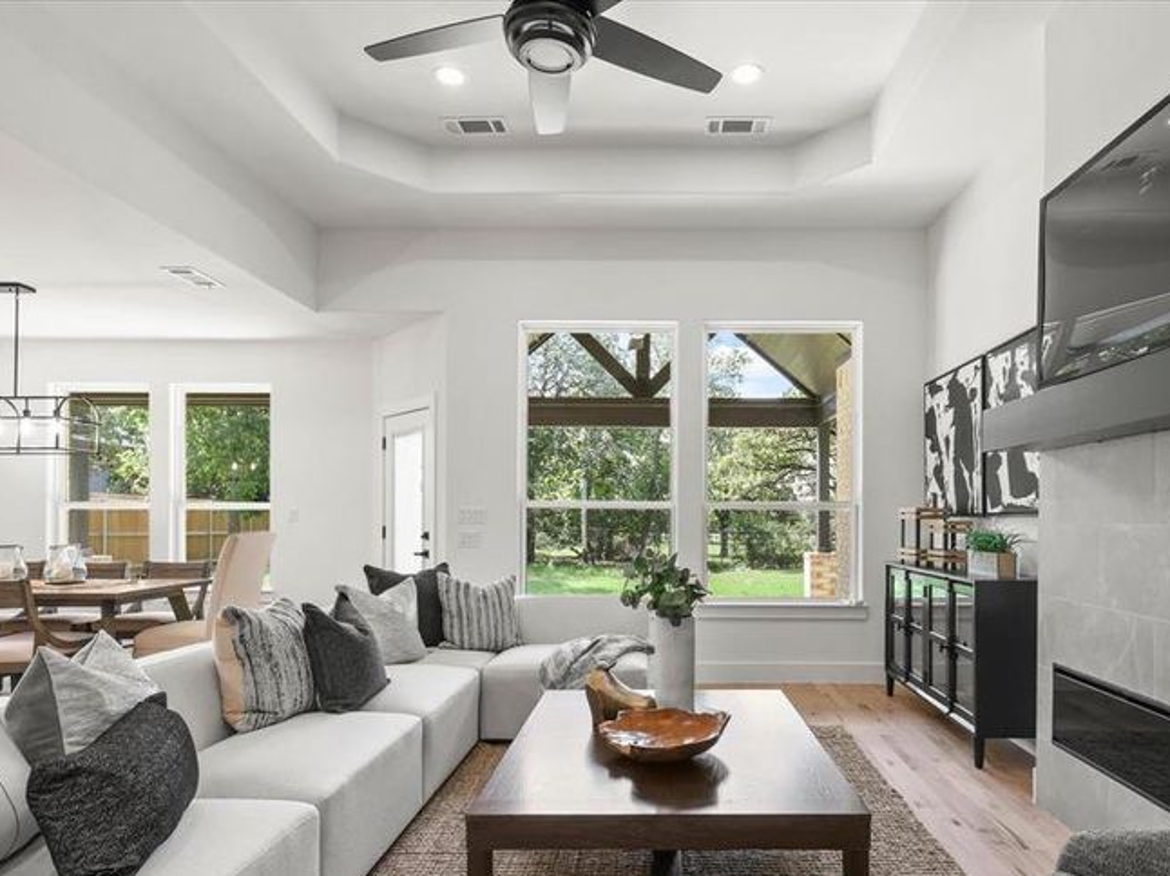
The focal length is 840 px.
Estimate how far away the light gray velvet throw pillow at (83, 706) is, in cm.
180.5
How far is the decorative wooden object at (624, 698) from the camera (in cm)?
275.0
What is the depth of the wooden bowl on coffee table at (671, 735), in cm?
248.2
